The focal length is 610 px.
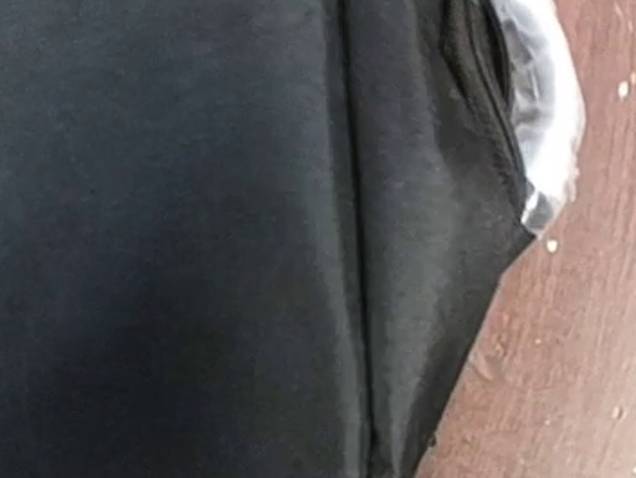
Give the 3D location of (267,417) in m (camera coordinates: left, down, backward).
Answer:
(0.009, 0.033, -0.107)

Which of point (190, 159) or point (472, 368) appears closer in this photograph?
point (190, 159)

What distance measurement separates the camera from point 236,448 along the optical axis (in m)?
0.108

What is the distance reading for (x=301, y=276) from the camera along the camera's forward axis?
0.356 ft

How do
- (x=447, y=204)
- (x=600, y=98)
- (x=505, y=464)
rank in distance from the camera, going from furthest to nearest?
1. (x=600, y=98)
2. (x=505, y=464)
3. (x=447, y=204)

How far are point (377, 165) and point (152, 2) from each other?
2.48 inches

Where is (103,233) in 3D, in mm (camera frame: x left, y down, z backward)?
(43, -1, -116)

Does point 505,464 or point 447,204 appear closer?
point 447,204

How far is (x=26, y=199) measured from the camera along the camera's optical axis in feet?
0.393

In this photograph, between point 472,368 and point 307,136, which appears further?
point 472,368

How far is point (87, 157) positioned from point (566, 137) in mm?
144

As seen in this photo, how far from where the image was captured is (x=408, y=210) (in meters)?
0.108

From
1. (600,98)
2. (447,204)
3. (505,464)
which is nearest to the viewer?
(447,204)

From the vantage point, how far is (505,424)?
0.164 m

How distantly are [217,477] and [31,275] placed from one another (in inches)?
2.23

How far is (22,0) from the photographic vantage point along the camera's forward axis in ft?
0.433

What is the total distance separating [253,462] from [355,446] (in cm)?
2.0

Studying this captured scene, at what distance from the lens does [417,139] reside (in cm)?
11.0

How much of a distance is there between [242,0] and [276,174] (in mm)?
40

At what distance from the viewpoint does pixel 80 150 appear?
0.120m

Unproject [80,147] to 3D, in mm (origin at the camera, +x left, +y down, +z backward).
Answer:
(50, -20, -120)

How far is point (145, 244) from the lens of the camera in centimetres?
11.5
